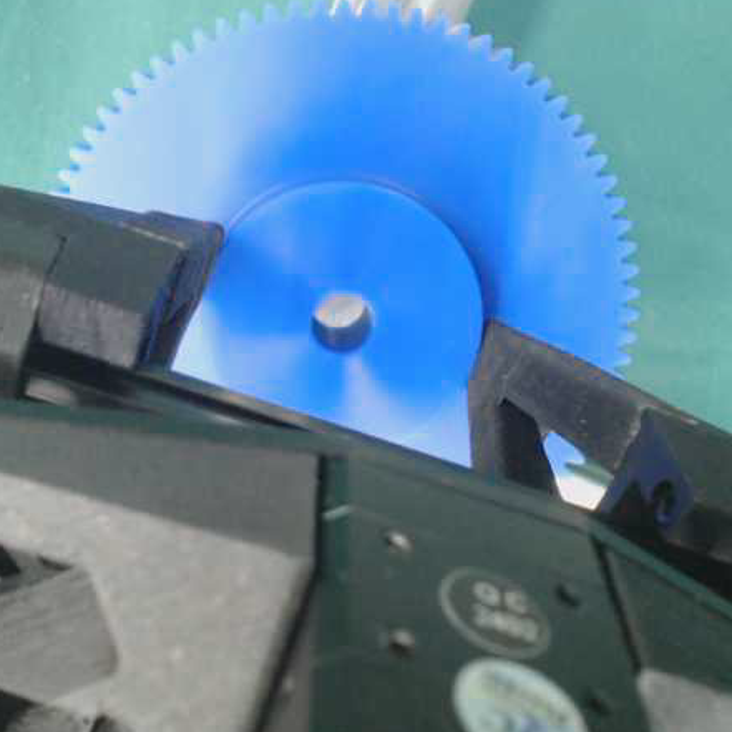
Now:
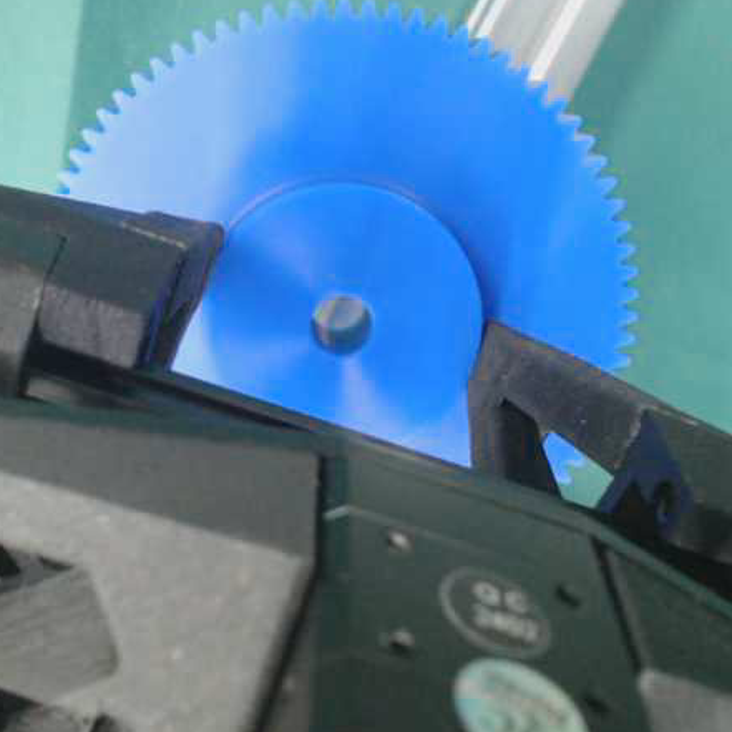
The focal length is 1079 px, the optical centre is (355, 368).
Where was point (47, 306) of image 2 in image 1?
moved
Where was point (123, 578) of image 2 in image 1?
moved
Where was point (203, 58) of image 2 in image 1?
moved
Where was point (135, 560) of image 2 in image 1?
moved
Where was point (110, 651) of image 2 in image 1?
moved
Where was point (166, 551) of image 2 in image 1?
moved
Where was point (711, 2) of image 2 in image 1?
out of view
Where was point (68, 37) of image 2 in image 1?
out of view
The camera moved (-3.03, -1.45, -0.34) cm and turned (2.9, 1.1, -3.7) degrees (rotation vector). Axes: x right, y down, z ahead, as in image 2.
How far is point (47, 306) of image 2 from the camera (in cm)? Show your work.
In image 1: it moved, so can't triangulate
Depth ≈ 11.8 cm
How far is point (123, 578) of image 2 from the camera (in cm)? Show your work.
In image 1: it moved, so can't triangulate
Depth ≈ 9.2 cm
